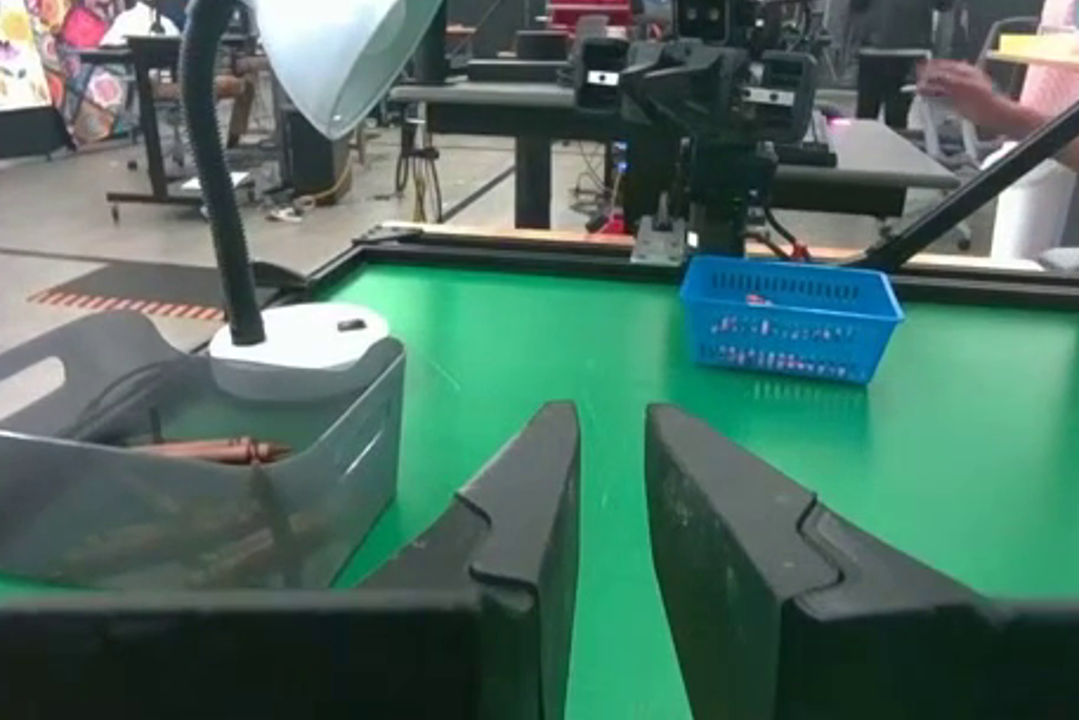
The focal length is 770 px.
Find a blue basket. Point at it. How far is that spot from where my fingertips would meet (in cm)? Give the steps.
Where the fingertips would meet: at (616, 436), depth ≈ 11.0 cm
Blue basket: at (787, 317), depth ≈ 53.8 cm
Ahead = object depth − fingertip depth = 53.8 − 11.0 = 42.8 cm
Right of the fingertips ≈ 16.0 cm
Down from the fingertips ≈ -0.9 cm
Straight-line distance = √(ahead² + right² + down²) = √(42.8² + 16.0² + (-0.9)²) = 45.7 cm
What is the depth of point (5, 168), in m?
5.306
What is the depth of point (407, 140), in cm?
121.7
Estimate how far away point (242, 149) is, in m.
4.825
